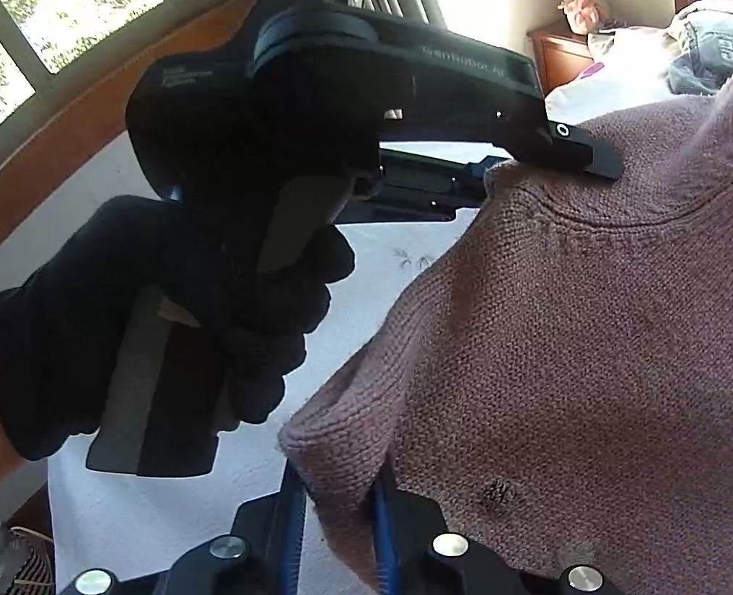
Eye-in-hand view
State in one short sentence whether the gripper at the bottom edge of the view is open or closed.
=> It is partly open, with sweater fabric between its jaws.
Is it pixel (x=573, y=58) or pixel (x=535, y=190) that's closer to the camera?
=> pixel (x=535, y=190)
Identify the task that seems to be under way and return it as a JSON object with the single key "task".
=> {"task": "handling a knitted sweater on a bed with two grippers, possibly to fold or arrange it"}
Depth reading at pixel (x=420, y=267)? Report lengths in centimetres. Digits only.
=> 37.5
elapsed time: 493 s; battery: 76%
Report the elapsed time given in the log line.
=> 493 s
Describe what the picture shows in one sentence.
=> A black-gloved hand holds a black gripper device at the shoulder of a pinkish knitted sweater over a white-covered bed, while another gripper's jaws at the bottom edge are around part of the same sweater.
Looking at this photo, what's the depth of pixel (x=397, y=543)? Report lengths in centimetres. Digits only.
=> 7.5
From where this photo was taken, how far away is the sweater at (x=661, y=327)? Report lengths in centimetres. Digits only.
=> 12.3
